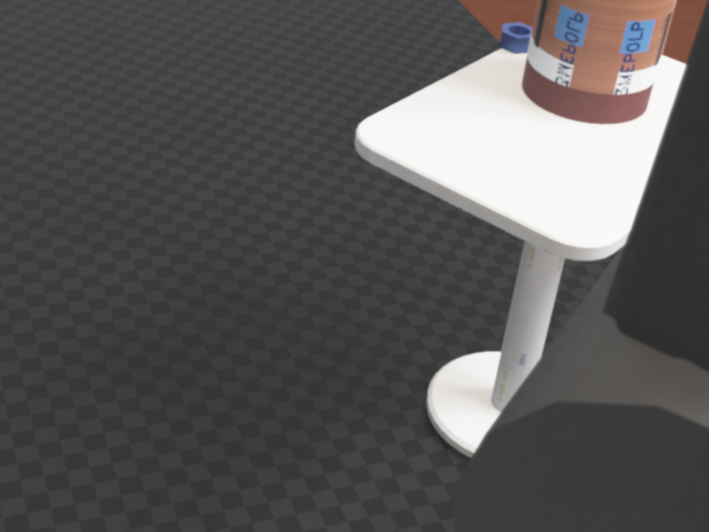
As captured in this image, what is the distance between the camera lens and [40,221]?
739mm

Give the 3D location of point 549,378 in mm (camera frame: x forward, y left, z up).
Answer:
(308, -49, -28)

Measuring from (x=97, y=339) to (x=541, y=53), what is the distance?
0.937 feet

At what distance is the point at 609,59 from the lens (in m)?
0.51

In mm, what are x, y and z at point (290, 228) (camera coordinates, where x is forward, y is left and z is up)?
(759, 40, 23)

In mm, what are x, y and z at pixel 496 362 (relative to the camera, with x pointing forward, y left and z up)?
(660, -77, -52)

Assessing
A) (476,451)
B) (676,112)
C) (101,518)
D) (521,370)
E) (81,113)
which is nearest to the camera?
(676,112)

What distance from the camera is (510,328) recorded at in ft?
1.97

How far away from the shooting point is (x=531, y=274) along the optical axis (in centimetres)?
57.6

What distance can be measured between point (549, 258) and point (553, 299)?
2.8cm

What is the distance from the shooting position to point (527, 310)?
0.59 meters

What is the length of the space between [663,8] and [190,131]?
415 millimetres

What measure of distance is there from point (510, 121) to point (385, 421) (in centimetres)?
18.0

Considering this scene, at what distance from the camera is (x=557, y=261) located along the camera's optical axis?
57.1 centimetres

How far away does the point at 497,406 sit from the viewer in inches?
24.67

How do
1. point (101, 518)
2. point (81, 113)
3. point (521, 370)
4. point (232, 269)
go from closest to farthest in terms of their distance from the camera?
point (101, 518) → point (521, 370) → point (232, 269) → point (81, 113)

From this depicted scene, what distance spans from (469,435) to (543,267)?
0.10 meters

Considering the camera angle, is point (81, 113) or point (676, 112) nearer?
point (676, 112)

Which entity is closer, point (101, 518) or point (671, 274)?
point (671, 274)

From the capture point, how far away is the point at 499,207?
46.8 centimetres

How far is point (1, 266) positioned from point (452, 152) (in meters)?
0.32

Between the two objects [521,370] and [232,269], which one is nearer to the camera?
[521,370]

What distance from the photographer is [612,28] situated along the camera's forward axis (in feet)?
1.66
